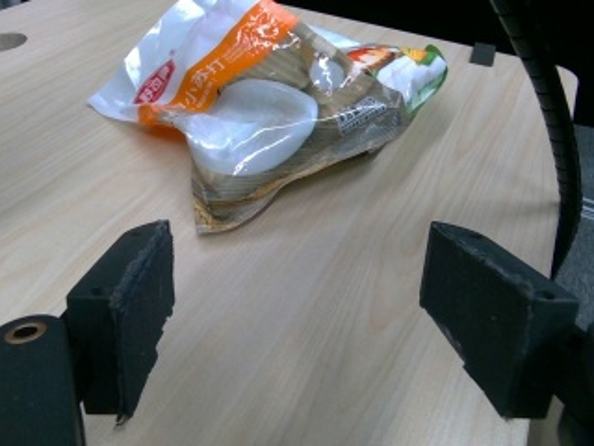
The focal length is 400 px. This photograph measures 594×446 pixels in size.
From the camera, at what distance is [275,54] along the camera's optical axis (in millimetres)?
282

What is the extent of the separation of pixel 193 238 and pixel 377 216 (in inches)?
4.32

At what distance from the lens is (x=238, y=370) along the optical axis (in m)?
0.176

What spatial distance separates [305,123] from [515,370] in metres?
0.187

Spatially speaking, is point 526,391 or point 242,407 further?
point 242,407

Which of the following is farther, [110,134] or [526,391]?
[110,134]

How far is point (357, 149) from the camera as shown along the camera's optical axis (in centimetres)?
25.0

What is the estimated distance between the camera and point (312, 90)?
26.2 centimetres

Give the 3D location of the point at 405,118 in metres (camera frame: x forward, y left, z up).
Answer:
(0.260, -0.068, 0.066)

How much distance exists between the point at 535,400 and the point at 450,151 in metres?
0.246

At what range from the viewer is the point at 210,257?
0.714ft

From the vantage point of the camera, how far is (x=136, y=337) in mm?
75

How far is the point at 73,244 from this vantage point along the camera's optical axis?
0.713ft

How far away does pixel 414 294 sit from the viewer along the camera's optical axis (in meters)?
0.211

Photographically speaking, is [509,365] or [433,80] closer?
[509,365]

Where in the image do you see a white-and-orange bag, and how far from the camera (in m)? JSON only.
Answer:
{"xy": [260, 103], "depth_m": 0.259}

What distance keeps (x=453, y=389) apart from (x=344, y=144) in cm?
14.1

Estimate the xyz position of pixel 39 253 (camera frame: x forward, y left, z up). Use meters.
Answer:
(0.211, 0.142, -0.017)
